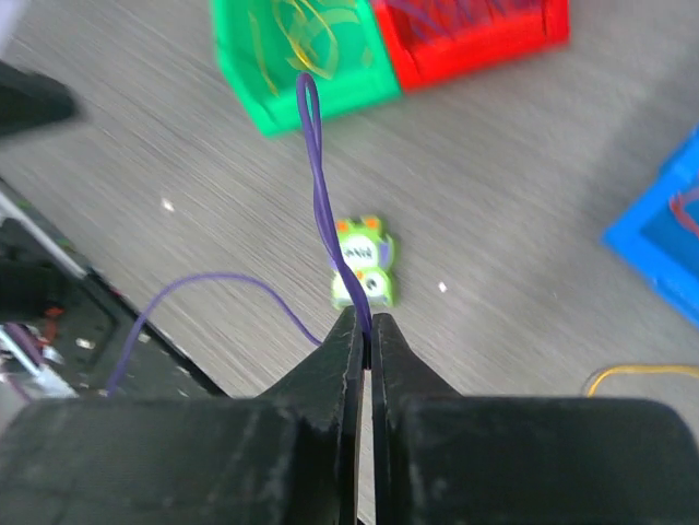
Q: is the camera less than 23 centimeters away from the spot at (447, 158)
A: No.
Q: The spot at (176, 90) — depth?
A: 47.0 centimeters.
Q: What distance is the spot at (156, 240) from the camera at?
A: 46.9 centimeters.
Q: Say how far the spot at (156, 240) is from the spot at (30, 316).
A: 14.2 centimeters.
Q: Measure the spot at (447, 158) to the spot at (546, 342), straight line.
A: 15.8 centimeters.
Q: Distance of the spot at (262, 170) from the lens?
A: 42.8 centimeters.
